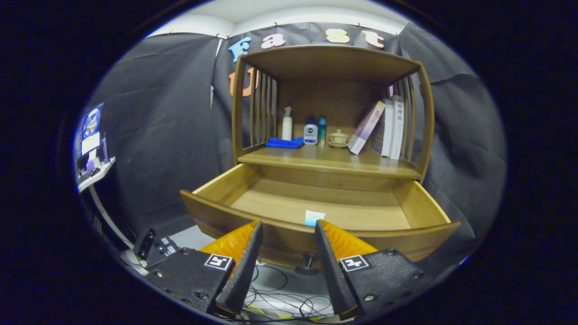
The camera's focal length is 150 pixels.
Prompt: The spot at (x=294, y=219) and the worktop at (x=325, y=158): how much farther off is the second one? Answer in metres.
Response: Roughly 0.108 m

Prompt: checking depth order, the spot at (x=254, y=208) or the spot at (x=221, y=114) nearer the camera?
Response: The spot at (x=254, y=208)

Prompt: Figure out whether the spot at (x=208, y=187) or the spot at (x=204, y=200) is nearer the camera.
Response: The spot at (x=204, y=200)

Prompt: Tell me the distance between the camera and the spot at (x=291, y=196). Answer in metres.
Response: Roughly 0.420 m

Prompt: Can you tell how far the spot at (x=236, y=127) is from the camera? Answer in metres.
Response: Roughly 0.386 m

